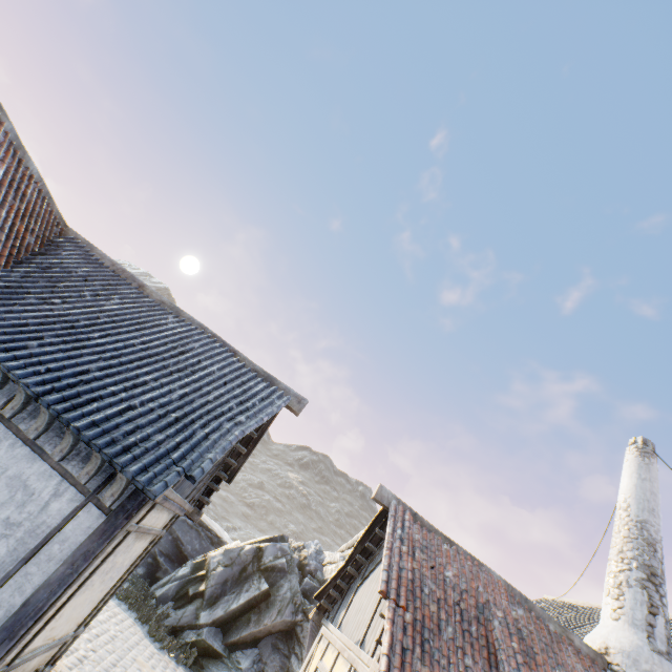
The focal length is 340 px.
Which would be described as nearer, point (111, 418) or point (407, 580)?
point (111, 418)

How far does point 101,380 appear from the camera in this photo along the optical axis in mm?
5238

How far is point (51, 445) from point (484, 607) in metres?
8.20

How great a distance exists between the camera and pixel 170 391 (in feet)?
19.1

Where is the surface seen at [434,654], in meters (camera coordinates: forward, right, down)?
(5.15, 1.50, 4.88)

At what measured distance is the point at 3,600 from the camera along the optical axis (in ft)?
13.2

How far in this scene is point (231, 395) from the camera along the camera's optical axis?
21.7 ft

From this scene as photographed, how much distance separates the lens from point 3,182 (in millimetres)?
6426

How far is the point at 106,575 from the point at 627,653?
10350mm

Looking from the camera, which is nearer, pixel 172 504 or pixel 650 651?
pixel 172 504

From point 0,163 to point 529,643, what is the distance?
1370cm

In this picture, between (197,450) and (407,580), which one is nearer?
(197,450)

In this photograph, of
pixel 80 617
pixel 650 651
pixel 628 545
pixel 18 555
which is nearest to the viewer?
pixel 18 555

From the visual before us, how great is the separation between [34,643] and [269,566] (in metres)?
9.98

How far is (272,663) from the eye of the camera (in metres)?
10.8

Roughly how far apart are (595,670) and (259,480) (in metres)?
73.4

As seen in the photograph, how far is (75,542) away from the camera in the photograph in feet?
14.6

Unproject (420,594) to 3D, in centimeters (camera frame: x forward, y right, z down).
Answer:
(592, 149, 456)

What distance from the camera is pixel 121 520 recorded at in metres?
4.67

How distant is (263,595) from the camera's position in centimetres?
1190

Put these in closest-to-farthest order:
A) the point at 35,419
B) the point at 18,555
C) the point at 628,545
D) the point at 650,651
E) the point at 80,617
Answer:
the point at 18,555 < the point at 35,419 < the point at 80,617 < the point at 650,651 < the point at 628,545

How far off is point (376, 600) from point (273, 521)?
6186 cm

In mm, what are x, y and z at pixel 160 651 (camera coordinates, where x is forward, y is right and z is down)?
(9594, -5022, 9009)
